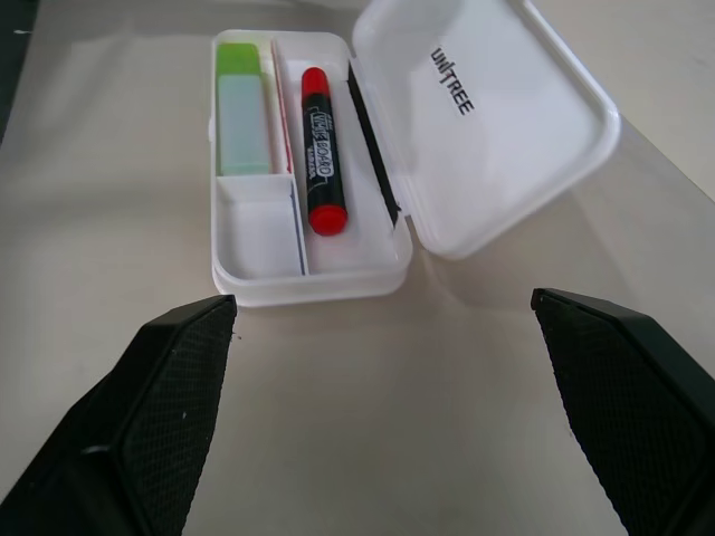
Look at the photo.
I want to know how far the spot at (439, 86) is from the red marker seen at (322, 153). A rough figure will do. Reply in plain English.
Close to 7 cm.
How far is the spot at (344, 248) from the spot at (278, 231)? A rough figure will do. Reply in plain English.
They're about 3 cm apart.
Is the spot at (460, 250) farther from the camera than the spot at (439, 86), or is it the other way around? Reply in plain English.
The spot at (439, 86) lies farther out.
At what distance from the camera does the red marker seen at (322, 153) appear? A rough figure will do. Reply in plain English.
Approximately 22 cm.
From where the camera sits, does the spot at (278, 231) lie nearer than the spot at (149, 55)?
Yep
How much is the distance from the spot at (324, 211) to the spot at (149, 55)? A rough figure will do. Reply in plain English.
roughly 19 cm
